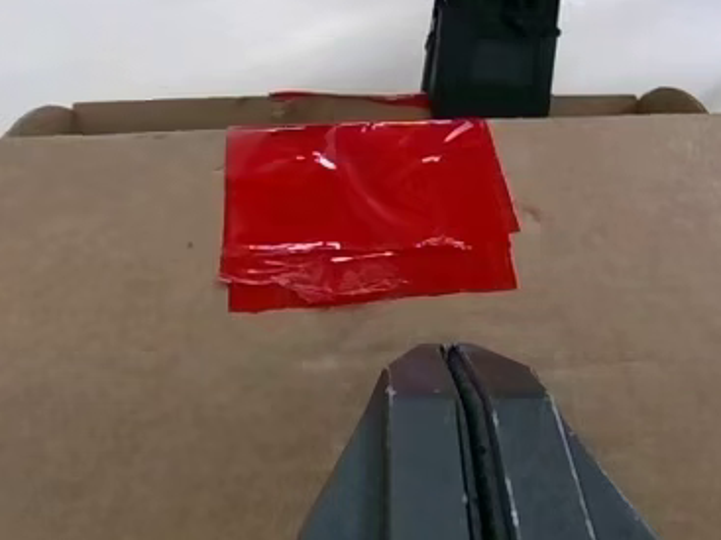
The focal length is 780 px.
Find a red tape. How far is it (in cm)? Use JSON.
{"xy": [368, 213], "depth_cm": 12.3}
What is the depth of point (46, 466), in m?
0.097
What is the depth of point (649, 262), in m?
0.117
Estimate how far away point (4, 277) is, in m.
0.117
